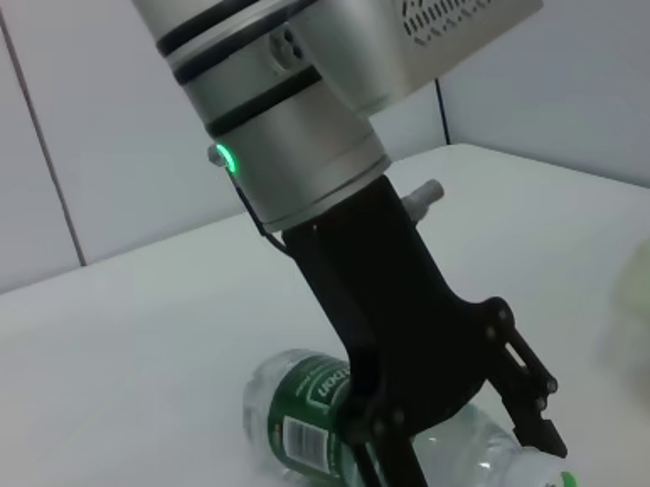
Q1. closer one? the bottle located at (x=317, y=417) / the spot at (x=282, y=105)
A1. spot at (x=282, y=105)

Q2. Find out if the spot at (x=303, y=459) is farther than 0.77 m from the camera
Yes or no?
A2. no

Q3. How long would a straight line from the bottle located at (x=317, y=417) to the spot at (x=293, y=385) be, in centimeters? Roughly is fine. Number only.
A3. 3

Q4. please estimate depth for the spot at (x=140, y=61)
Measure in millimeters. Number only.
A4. 923

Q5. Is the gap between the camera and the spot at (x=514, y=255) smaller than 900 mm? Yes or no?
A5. yes

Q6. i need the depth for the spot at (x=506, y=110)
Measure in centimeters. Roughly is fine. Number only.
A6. 97

